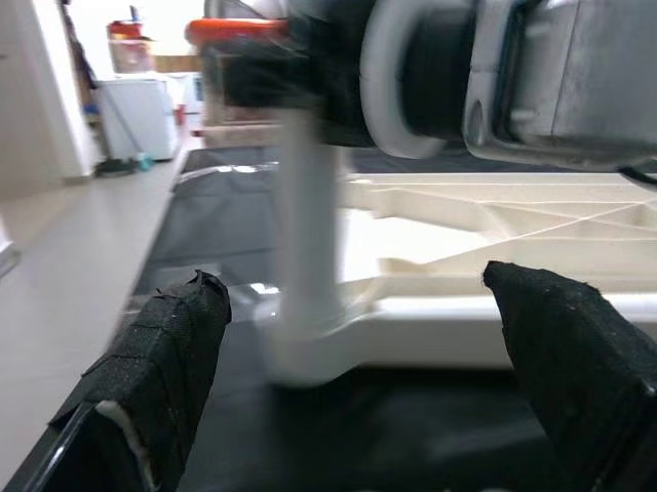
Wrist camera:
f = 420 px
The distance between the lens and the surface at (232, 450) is 0.199 m.
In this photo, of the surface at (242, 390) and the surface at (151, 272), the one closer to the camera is the surface at (242, 390).
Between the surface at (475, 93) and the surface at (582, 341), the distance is 0.087 m.
